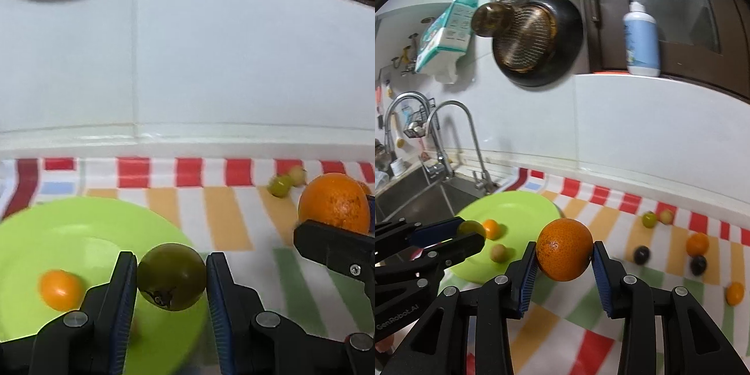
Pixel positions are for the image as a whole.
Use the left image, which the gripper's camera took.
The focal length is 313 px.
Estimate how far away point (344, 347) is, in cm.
6.5
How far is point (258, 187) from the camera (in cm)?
38.9
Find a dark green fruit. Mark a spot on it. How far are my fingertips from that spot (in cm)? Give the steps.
Where the fingertips would meet: pixel (170, 263), depth ≈ 13.1 cm
Dark green fruit: pixel (171, 284), depth ≈ 11.3 cm
Forward = object depth - fingertip depth = 11.3 - 13.1 = -1.8 cm
Right of the fingertips ≈ 0.1 cm
Down from the fingertips ≈ 0.4 cm
Total distance = √(forward² + right² + down²) = √((-1.8)² + 0.1² + 0.4²) = 1.8 cm
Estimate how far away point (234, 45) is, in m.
0.341
